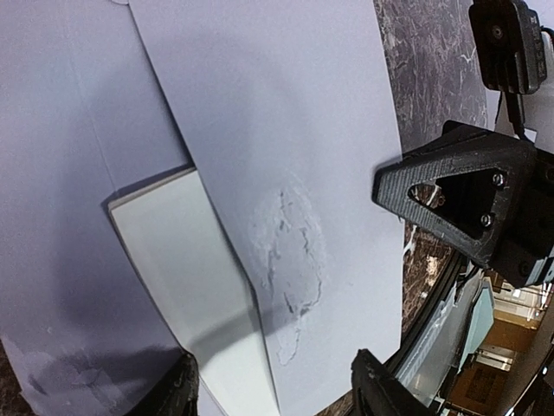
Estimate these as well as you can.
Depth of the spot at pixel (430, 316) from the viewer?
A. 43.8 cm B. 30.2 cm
B. 30.2 cm
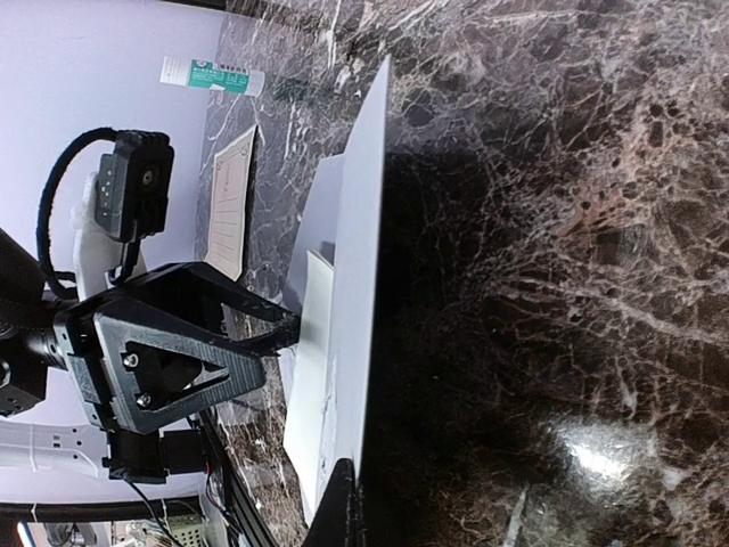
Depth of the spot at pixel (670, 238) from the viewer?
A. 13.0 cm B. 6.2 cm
B. 6.2 cm
